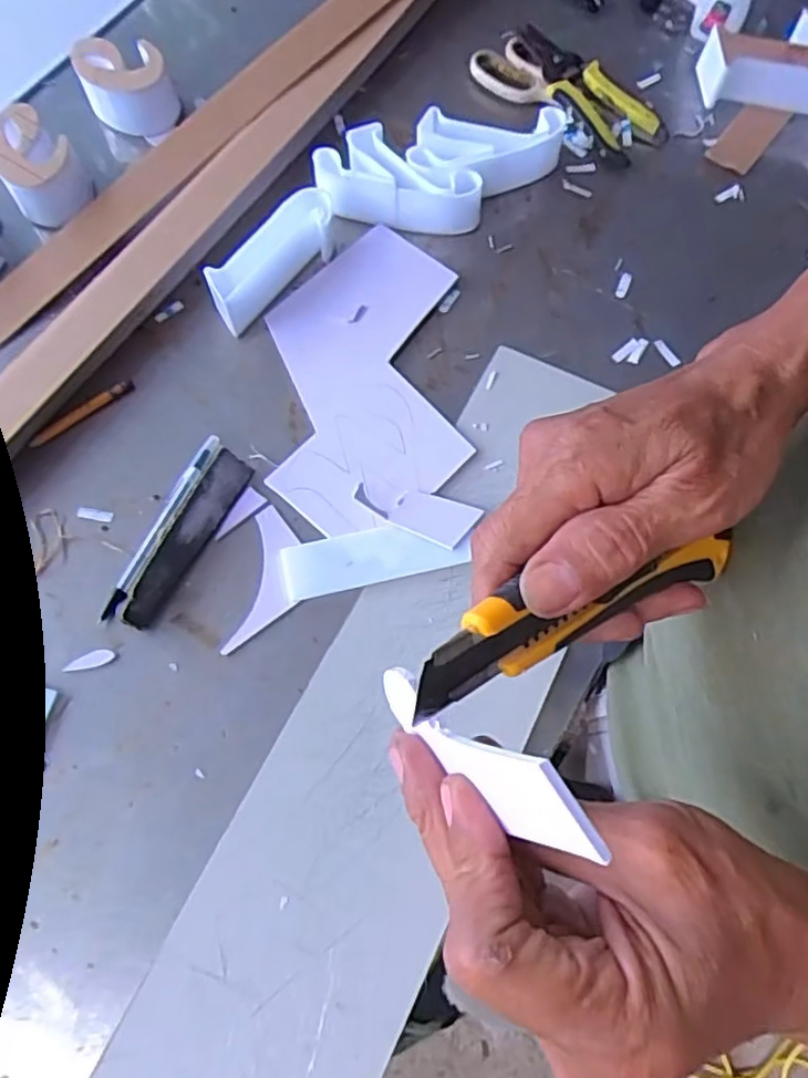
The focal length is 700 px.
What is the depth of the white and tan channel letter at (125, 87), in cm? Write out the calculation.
Edges: (75, 45), (175, 126)
True size across the line of sight ≈ 11.3 cm
Apparent size = √((175 - 75)² + (126 - 45)²) = 129 px
Distance from the camera = focal length · true size / apparent size = 700 · 11.3 / 129 = 61.3 cm
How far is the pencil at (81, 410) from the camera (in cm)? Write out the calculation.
Edges: (29, 445), (132, 382)
True size across the line of sight ≈ 9.0 cm
Apparent size = √((132 - 29)² + (445 - 382)²) = 121 px
Distance from the camera = focal length · true size / apparent size = 700 · 9.0 / 121 = 52.1 cm
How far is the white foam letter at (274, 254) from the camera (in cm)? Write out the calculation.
Edges: (215, 307), (331, 209)
True size across the line of sight ≈ 12.0 cm
Apparent size = √((331 - 215)² + (307 - 209)²) = 152 px
Distance from the camera = focal length · true size / apparent size = 700 · 12.0 / 152 = 55.3 cm
